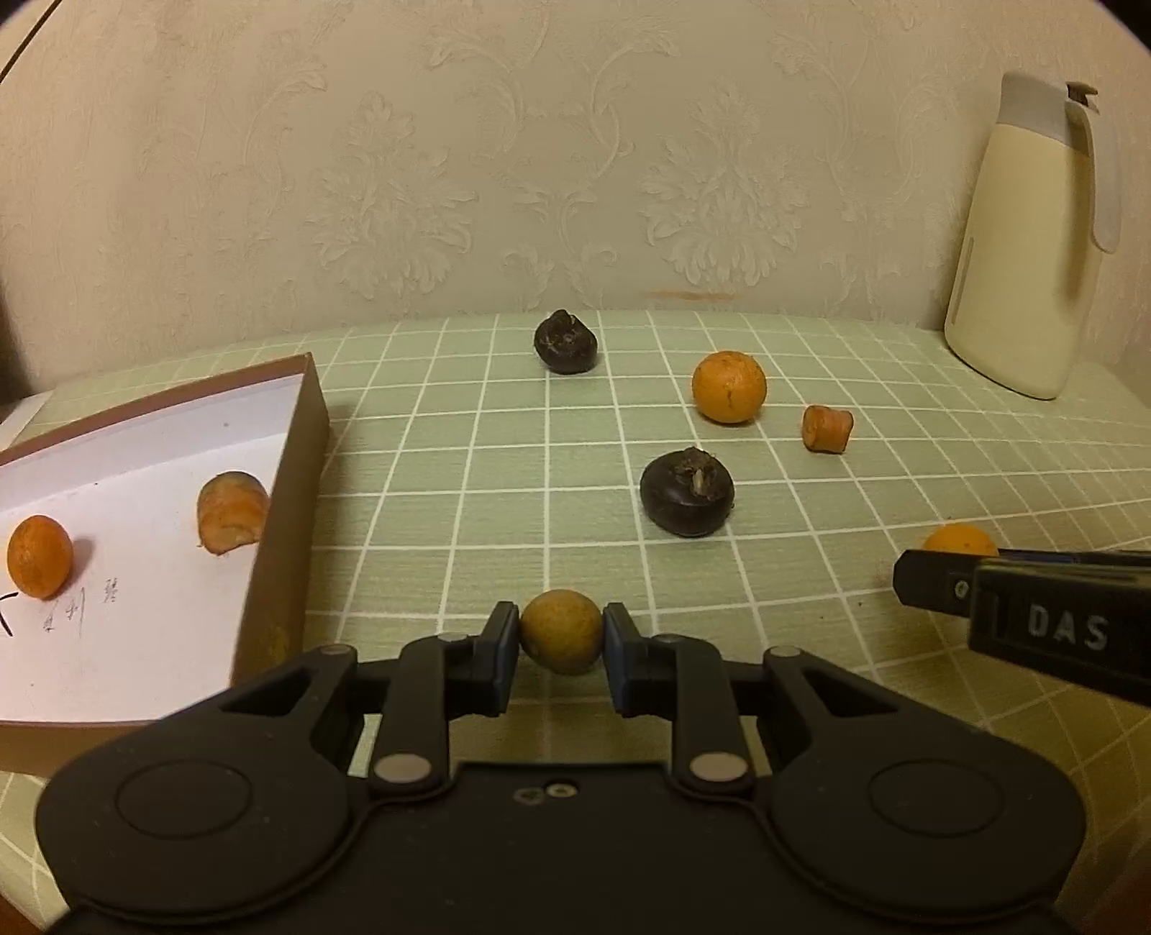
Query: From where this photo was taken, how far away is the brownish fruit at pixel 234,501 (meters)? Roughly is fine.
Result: Relative to the camera, the brownish fruit at pixel 234,501 sits at a depth of 0.19 meters.
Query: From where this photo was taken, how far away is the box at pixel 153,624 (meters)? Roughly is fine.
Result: Relative to the camera, the box at pixel 153,624 sits at a depth of 0.17 meters.
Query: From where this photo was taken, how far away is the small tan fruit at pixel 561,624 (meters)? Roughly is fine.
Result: Relative to the camera, the small tan fruit at pixel 561,624 sits at a depth of 0.14 meters.
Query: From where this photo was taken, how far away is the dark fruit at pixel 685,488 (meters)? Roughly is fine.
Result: Relative to the camera, the dark fruit at pixel 685,488 sits at a depth of 0.20 meters.
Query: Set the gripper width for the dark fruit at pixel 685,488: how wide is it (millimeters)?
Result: From the image, the width of the dark fruit at pixel 685,488 is estimated at 39 millimeters.
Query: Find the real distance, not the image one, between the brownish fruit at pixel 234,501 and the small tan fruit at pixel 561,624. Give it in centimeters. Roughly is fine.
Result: The brownish fruit at pixel 234,501 and the small tan fruit at pixel 561,624 are 15 centimeters apart.
